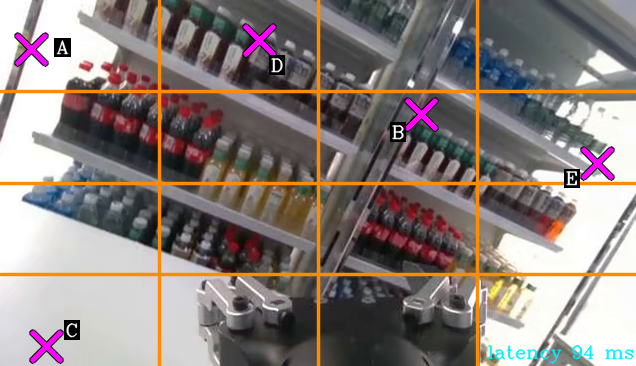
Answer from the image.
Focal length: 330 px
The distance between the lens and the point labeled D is 1.00 m.
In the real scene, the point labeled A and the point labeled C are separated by 0.87 m, point to point.
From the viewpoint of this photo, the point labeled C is 0.30 m away.
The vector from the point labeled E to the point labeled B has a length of 0.78 m.
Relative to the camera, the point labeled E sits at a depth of 1.39 m.
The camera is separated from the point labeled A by 0.83 m.
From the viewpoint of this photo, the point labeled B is 1.40 m away.
